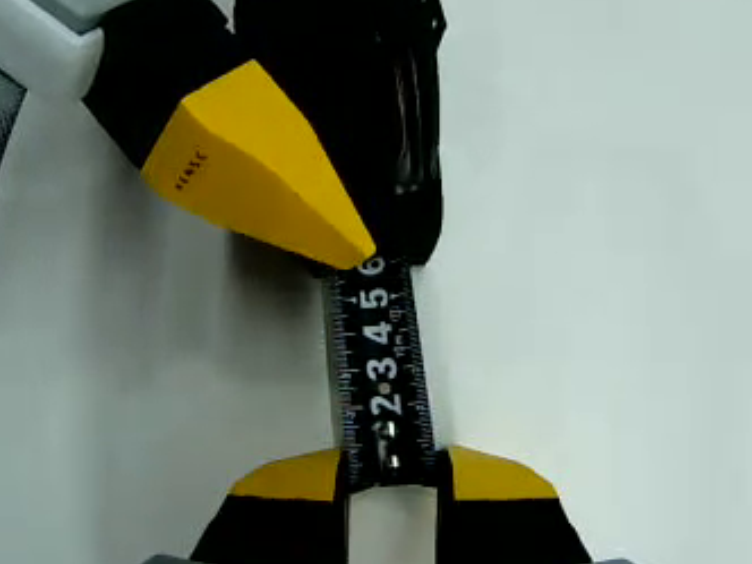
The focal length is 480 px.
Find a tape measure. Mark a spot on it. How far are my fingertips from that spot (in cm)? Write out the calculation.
Where the fingertips would meet: pixel (409, 431), depth ≈ 12.5 cm
Tape measure: pixel (377, 359), depth ≈ 11.6 cm
Ahead = object depth - fingertip depth = 11.6 - 12.5 = -0.9 cm
Right of the fingertips ≈ -0.9 cm
Down from the fingertips ≈ -2.5 cm
Distance = sqrt(ahead^2 + right^2 + down^2) = sqrt((-0.9)^2 + (-0.9)^2 + (-2.5)^2) = 2.8 cm
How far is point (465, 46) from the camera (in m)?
0.190
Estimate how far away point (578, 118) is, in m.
0.172
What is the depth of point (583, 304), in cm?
14.3
